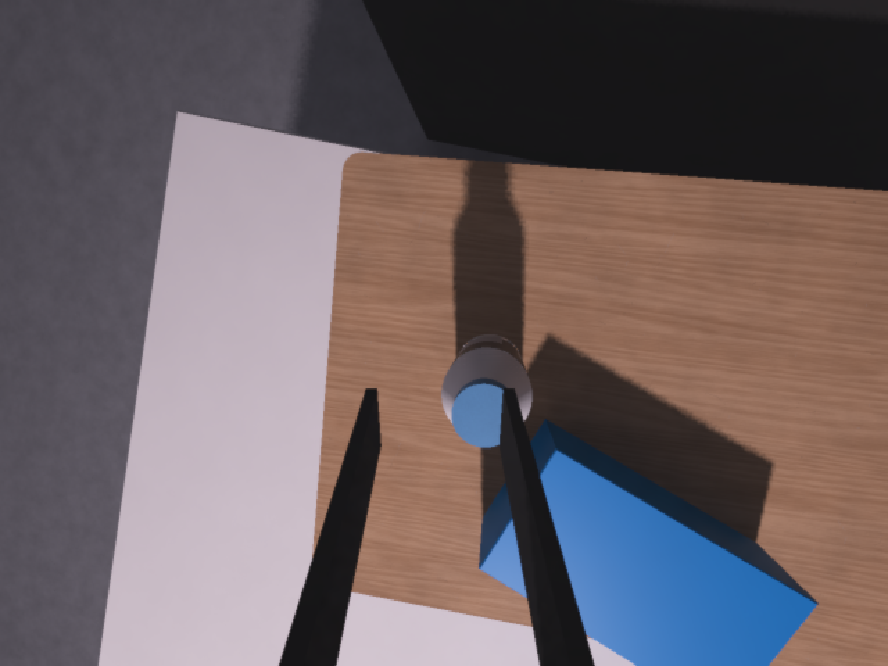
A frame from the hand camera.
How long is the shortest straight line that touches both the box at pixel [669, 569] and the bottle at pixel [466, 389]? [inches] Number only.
1.2
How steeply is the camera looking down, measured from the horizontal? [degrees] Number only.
81
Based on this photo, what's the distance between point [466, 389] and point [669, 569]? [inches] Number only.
7.1
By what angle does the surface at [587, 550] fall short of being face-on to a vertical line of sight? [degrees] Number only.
0
